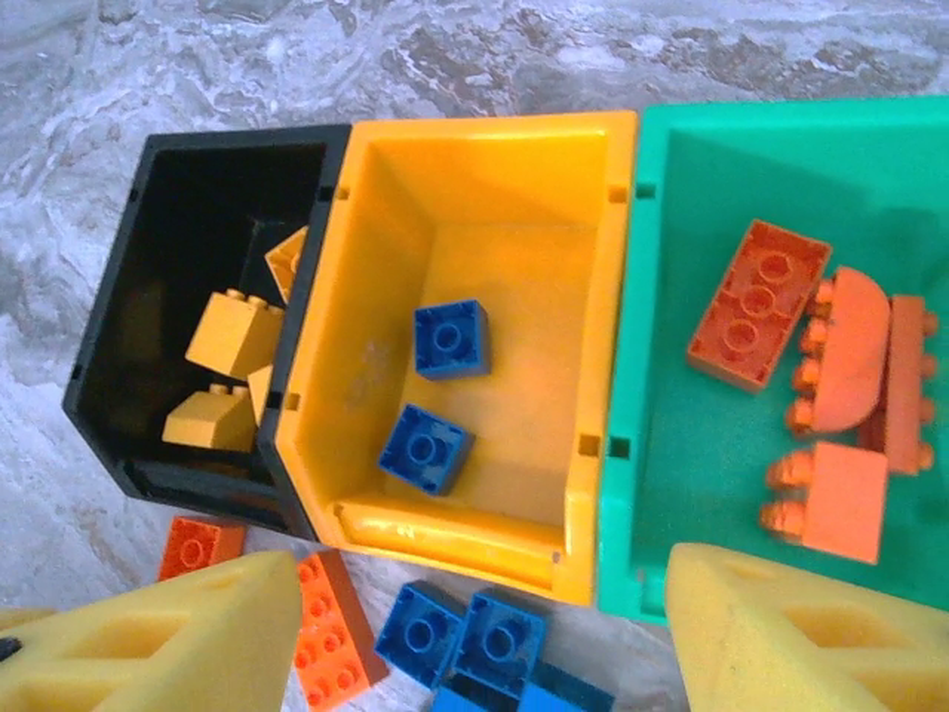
Find the left/right offset of the yellow-orange bin at <475, 149> relative to the tips of the gripper. (in mm) 1mm left, roughly.
In the wrist-mounted camera's frame, is an up or a down shift needed to point at the yellow-orange bin at <475, 149>? Up, as the camera sees it.
How much more forward travel do the fingers need to be level with the yellow-orange bin at <475, 149> in mm? 178mm from the fingertips.
